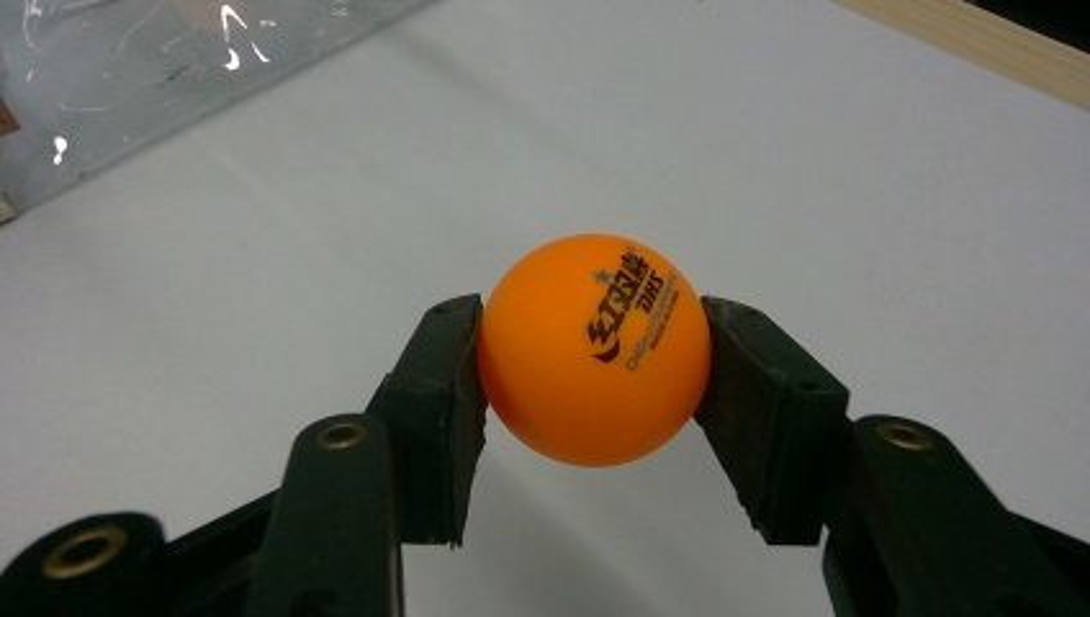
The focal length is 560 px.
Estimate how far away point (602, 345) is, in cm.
7.8
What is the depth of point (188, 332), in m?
0.184
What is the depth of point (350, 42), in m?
0.264
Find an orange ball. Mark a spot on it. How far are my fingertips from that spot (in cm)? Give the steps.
Where the fingertips would meet: at (588, 340), depth ≈ 11.2 cm
Orange ball: at (595, 340), depth ≈ 7.8 cm
Ahead = object depth - fingertip depth = 7.8 - 11.2 = -3.4 cm
Right of the fingertips ≈ -0.2 cm
Down from the fingertips ≈ -0.2 cm
Straight-line distance = √(ahead² + right² + down²) = √((-3.4)² + (-0.2)² + (-0.2)²) = 3.4 cm
